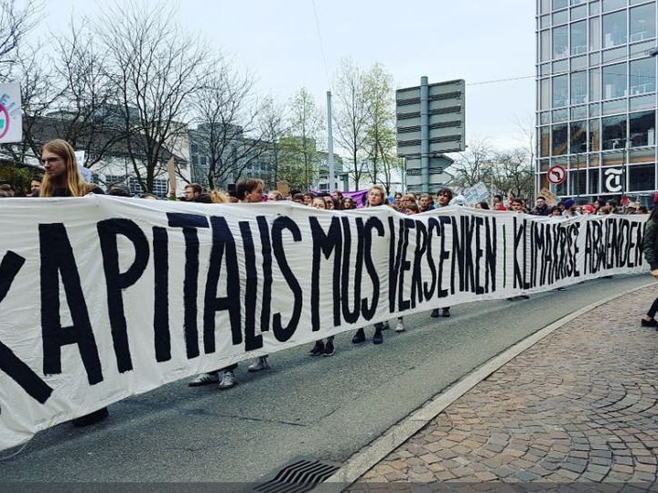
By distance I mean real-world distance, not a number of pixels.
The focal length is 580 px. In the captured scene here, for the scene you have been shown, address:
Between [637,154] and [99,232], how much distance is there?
3851cm

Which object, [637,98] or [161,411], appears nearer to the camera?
[161,411]

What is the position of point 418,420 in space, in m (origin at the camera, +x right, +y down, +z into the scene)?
(0.66, 1.27, 4.21)

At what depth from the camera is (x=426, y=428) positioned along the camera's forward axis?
4.10 metres

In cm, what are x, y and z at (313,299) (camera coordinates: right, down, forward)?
(-17, 57, 616)

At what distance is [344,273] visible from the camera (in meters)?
6.66

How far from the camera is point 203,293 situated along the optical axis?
16.1ft

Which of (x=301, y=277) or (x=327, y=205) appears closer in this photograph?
(x=301, y=277)

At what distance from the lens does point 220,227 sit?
203 inches

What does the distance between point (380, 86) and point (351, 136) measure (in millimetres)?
3298

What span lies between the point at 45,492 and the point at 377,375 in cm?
309

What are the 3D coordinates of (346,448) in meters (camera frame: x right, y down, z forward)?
(0.12, 1.35, 3.85)

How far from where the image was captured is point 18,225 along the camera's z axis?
3.75m

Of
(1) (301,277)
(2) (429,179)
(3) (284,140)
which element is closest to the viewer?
(1) (301,277)

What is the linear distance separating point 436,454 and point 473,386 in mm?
1475

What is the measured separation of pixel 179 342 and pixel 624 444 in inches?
130

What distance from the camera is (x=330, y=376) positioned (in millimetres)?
5535

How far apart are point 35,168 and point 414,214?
780 inches

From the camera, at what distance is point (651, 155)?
1393 inches

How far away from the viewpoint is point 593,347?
639cm

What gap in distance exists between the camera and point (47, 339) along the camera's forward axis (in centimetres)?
378

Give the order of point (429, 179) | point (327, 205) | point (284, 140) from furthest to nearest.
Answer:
point (284, 140) → point (429, 179) → point (327, 205)

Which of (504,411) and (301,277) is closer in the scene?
(504,411)
